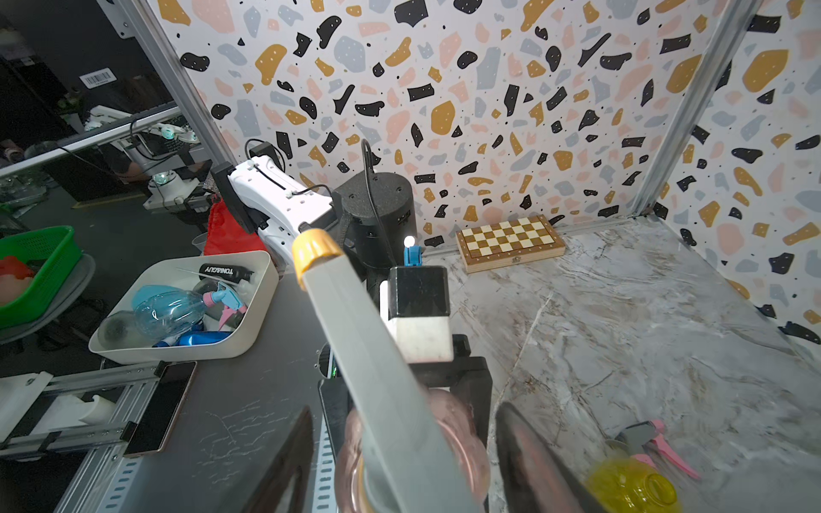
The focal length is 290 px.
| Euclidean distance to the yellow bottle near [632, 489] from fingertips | 40 cm. |
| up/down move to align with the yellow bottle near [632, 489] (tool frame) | Down by 28 cm. |
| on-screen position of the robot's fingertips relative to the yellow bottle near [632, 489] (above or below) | Above. |
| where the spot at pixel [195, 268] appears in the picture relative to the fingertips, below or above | Above. |
